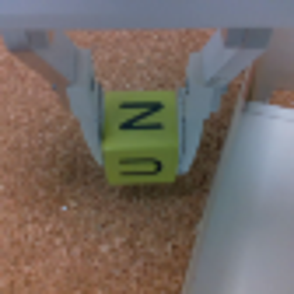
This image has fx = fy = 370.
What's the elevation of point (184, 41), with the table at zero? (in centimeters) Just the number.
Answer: 0.0
